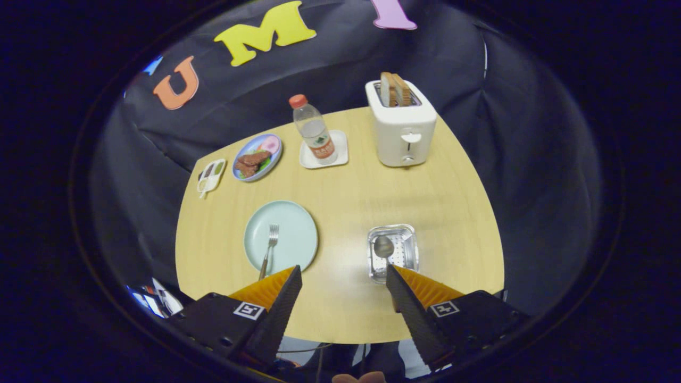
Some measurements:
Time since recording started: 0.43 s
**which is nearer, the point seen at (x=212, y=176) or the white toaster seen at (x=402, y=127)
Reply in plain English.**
Looks like the white toaster.

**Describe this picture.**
Two gripper jaws reach over a light wood-coloured table set with food, dishes, a bottle and a kitchen appliance, with colourful letters on a dark backdrop behind it.

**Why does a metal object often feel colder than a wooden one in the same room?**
Metal conducts heat away from your skin faster than wood does.

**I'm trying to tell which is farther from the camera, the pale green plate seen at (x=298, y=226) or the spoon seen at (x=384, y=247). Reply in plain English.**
The pale green plate is more distant.

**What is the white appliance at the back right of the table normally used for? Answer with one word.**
Toasting

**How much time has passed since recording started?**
0.43 s have passed since recording started.

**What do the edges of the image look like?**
The edges are dark, with a rounded fisheye border around the scene.

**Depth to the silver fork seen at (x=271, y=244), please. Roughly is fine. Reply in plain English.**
It's roughly 14 inches from the lens.

